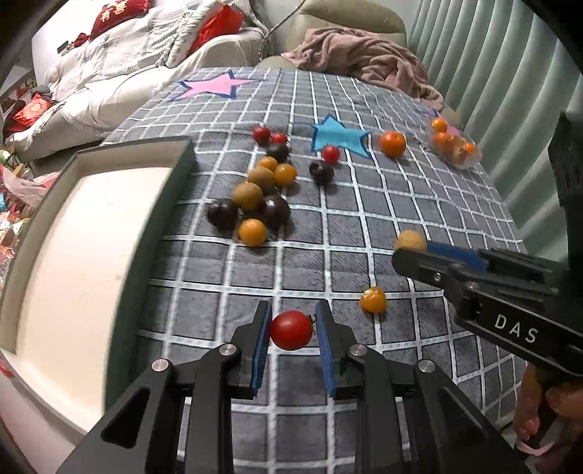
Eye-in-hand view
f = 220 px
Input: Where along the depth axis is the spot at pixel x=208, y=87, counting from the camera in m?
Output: 0.374 m
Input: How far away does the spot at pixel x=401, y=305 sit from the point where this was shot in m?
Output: 0.169 m
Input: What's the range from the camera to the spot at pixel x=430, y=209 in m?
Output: 0.237 m
